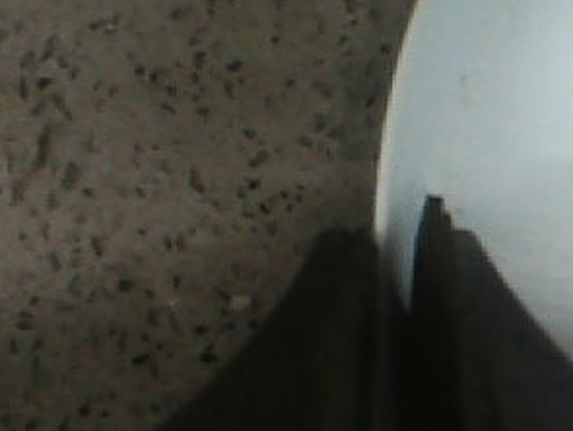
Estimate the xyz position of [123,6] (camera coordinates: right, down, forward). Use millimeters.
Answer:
(-24, -31, 141)

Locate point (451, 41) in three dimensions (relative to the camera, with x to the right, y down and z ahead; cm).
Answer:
(2.4, -2.5, 13.6)

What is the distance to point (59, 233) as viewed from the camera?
0.139 meters

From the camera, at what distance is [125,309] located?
0.452ft

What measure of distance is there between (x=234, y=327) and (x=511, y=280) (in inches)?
1.57

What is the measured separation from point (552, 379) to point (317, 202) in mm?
58

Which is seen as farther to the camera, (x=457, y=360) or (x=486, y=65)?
(x=486, y=65)

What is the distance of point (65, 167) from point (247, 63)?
0.096ft

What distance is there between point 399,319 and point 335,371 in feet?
0.124

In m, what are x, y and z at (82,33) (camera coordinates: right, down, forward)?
(-0.029, -0.026, 0.141)

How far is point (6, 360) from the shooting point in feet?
0.453

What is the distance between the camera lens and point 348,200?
5.38 inches

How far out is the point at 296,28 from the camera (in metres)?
0.139

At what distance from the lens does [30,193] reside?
0.140m

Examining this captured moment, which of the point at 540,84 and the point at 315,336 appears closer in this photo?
the point at 315,336

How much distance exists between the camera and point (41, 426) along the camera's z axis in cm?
13.7

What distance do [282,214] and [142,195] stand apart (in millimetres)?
20

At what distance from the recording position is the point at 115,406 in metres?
0.137

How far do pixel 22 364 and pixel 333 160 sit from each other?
1.96 inches

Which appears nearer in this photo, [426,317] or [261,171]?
[426,317]

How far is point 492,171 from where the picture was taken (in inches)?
5.42
